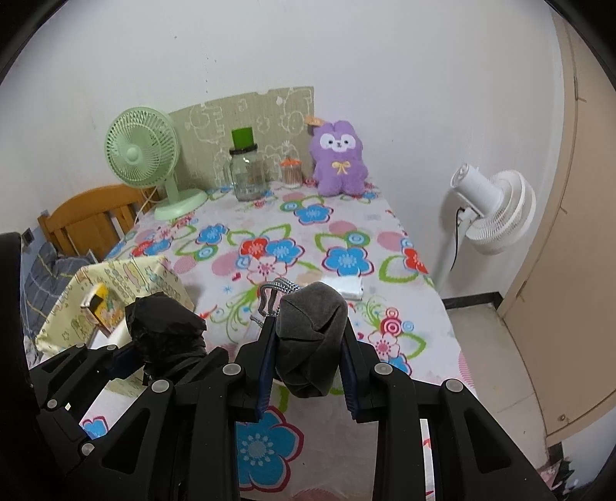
Prompt: the surface at (160, 143) further from lens than the dark grey drawstring pouch at (312, 335)
Yes or no?
Response: Yes.

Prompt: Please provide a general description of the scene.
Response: The photo shows an indoor space with a long table covered by a colourful floral cloth, set against a pale wall. Several items stand at the far end of the table, a white fan is to the right, and a wooden chair is to the left. Black gripper parts are visible in the foreground, with a grey fabric item between two of them.

Prompt: Guess how far the surface at (415, 338) is from the lens.
Response: Looks like 254 millimetres.

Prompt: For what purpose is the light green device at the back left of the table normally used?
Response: It is normally used to circulate air and cool people nearby.

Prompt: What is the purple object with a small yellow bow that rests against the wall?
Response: A plush toy

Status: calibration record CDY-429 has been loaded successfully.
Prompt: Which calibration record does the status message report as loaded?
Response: CDY-429

Prompt: The surface at (320, 155) is how far from the camera?
Response: I'd estimate 550 millimetres.

